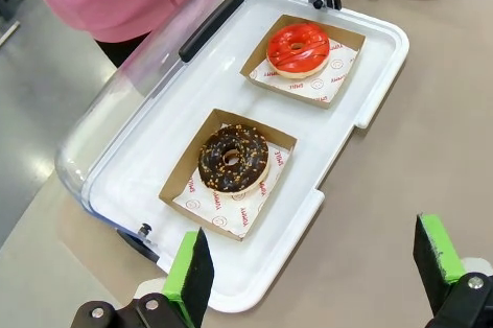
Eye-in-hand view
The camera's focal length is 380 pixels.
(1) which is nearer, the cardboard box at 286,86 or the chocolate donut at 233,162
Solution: the chocolate donut
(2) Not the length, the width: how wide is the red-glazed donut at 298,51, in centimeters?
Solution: about 8.7 cm
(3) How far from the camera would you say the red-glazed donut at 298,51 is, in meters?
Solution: about 0.530 m
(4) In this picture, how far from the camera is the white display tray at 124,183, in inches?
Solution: about 19.5 in
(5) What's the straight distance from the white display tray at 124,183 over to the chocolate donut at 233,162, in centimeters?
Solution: about 17.8 cm
